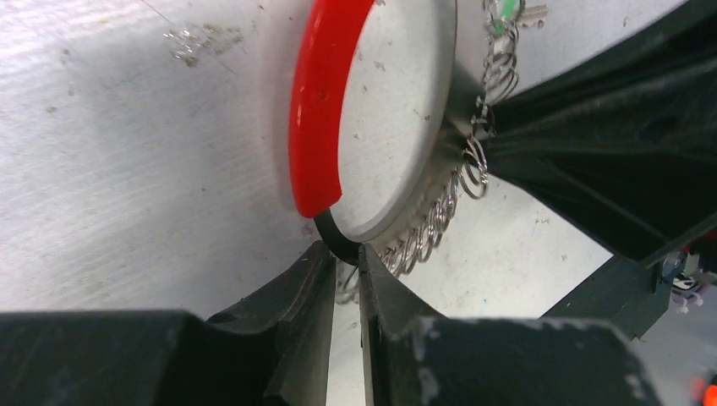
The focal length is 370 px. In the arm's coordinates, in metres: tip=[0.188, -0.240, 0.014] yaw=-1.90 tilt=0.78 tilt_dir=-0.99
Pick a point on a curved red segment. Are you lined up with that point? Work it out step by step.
Curved red segment: pixel (336, 17)
Spot straight below the gripper: (337, 244)
Gap right in the picture ≈ -0.004 m
Gap up in the picture ≈ 0.085 m
Picture right, in the arm's axes = (cos(yaw), sin(yaw)) = (cos(-1.90), sin(-1.90)) = (-0.323, -0.946)
Picture up, in the arm's axes = (-sin(yaw), cos(yaw)) = (0.946, -0.323)
Move = gap right × picture right + gap up × picture up = -0.004 × (-0.323, -0.946) + 0.085 × (0.946, -0.323) = (0.082, -0.024) m
Target = tip + move = (0.188, -0.240) + (0.082, -0.024) = (0.270, -0.264) m
Distance to move = √(0.082² + (-0.024)²) = 0.085 m
Lined up (within 0.02 m)? 0.085 ≥ 0.02, so no
